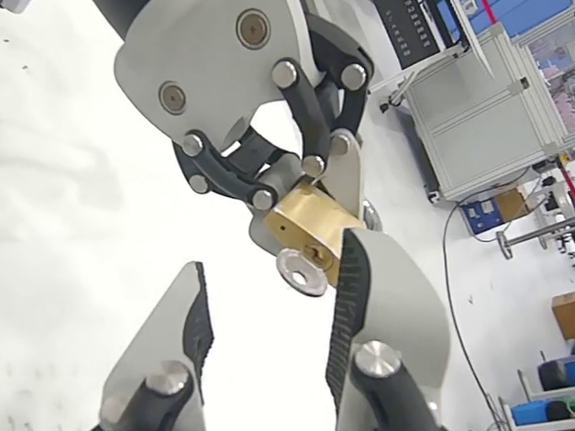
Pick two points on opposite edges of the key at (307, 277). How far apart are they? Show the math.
True size ~ 2.3 cm
Opposite edges: (278, 255), (324, 291)
Size in pixels = sqrt((324 - 278)**2 + (291 - 255)**2) = 58 px
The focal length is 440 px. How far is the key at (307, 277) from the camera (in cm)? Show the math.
Depth = focal length * true size / size in pixels = 440 * 2.3 / 58 = 17.4 cm
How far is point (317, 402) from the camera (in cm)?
44.9
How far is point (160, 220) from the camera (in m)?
0.382
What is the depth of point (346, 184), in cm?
16.7
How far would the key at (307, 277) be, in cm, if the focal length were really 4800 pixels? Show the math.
Depth = focal length * true size / size in pixels = 4800 * 2.3 / 58 = 190.3 cm
